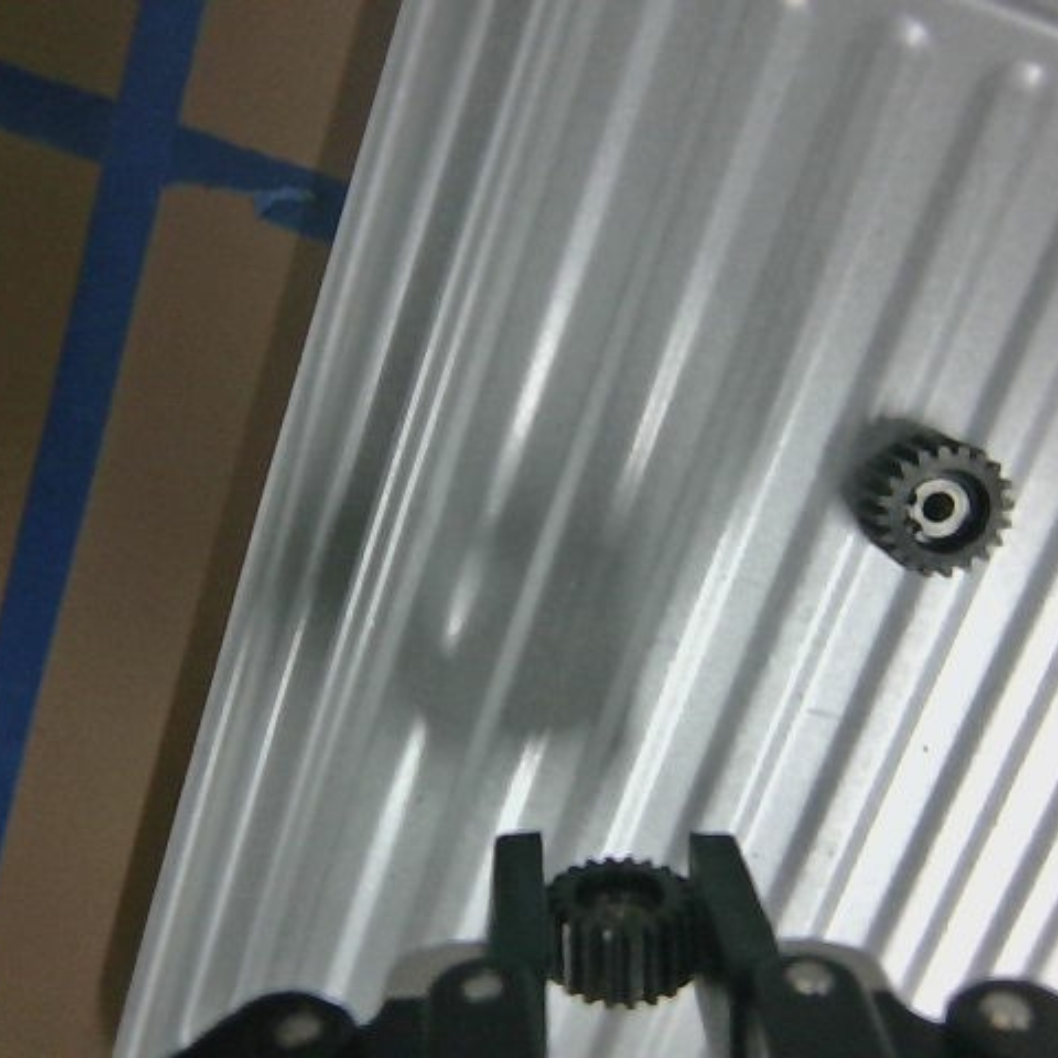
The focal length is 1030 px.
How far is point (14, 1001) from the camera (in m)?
0.196
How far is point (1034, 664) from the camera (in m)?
0.176
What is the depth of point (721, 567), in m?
0.174
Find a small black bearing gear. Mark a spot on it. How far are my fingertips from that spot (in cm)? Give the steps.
Where the fingertips would meet: pixel (615, 898), depth ≈ 16.0 cm
Small black bearing gear: pixel (935, 501), depth ≈ 16.3 cm
Forward = object depth - fingertip depth = 16.3 - 16.0 = 0.3 cm
Right of the fingertips ≈ 5.1 cm
Down from the fingertips ≈ -6.2 cm
Straight-line distance = sqrt(forward^2 + right^2 + down^2) = sqrt(0.3^2 + 5.1^2 + (-6.2)^2) = 8.0 cm
